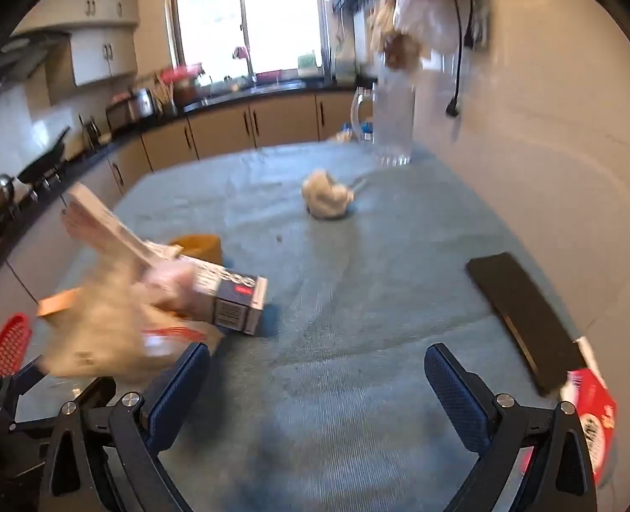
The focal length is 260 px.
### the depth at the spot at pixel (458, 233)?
29.2 centimetres

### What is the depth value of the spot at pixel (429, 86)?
63.9 centimetres

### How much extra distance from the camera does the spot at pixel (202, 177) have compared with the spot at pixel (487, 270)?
24.2 centimetres

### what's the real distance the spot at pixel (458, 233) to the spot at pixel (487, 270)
7.3 centimetres

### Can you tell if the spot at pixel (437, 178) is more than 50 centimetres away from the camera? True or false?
false

